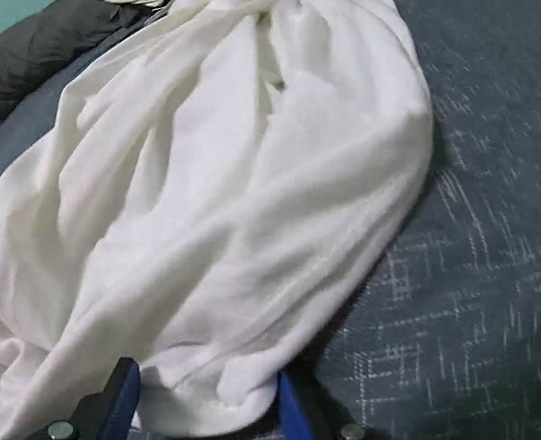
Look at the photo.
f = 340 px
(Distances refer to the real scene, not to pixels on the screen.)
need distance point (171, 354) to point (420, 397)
9.3 centimeters
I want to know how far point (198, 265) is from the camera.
11.9 centimeters
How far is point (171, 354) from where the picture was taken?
12.0 centimeters
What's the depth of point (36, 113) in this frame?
57.5 centimeters
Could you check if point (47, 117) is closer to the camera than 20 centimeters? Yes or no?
No
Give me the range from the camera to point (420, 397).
8.7 centimeters
